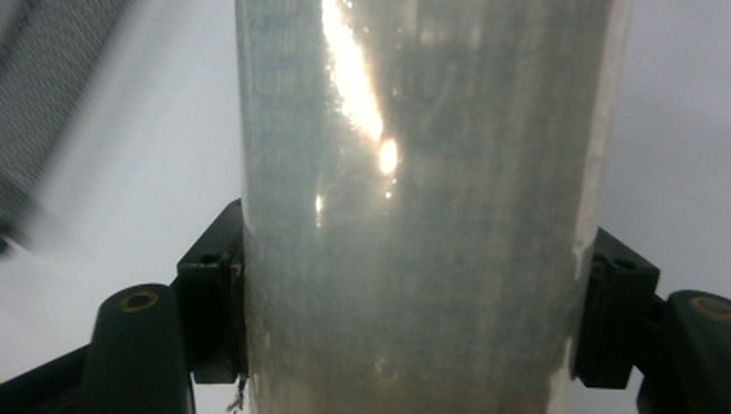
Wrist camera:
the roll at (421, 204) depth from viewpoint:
0.059 m
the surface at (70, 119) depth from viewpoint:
0.249 m
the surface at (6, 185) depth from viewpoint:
0.240 m
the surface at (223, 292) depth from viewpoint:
0.074 m
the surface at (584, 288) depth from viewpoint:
0.074 m
